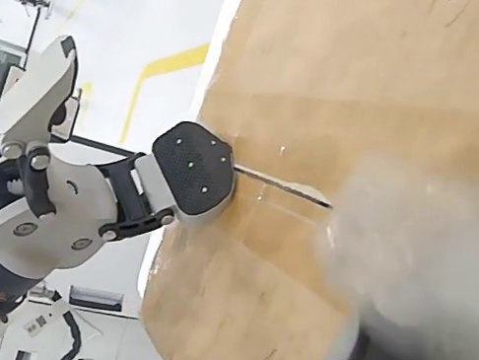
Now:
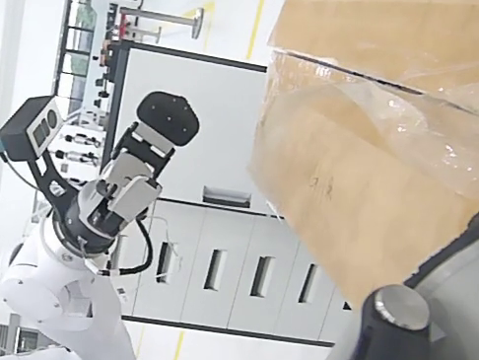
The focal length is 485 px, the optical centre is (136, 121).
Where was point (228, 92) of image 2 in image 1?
hidden
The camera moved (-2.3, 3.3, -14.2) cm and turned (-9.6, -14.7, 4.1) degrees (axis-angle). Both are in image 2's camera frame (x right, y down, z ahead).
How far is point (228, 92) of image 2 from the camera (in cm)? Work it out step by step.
In image 1: hidden, so can't triangulate
Depth by eye ≈ 112.6 cm
